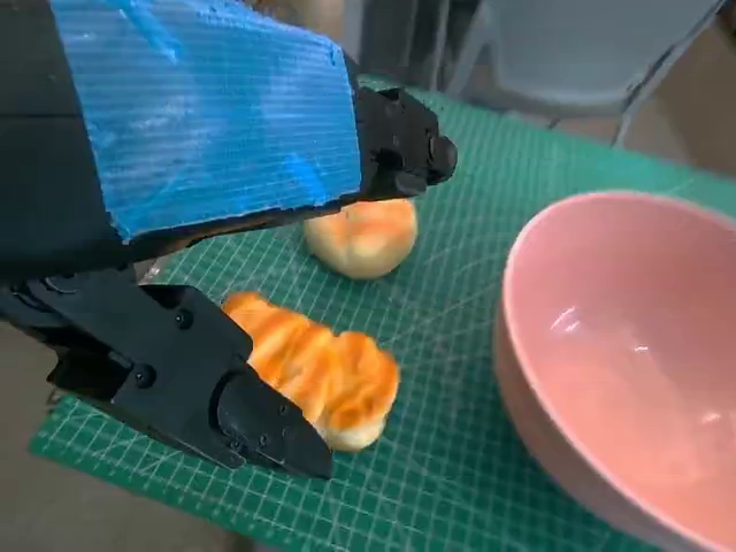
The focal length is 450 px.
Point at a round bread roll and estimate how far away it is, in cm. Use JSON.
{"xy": [363, 240], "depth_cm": 31.1}
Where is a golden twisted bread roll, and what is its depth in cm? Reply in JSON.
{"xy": [338, 378], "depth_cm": 24.0}
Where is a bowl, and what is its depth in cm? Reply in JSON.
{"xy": [614, 351], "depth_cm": 30.4}
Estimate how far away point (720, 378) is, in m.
0.277
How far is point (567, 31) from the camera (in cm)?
84.5
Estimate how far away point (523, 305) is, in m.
0.273
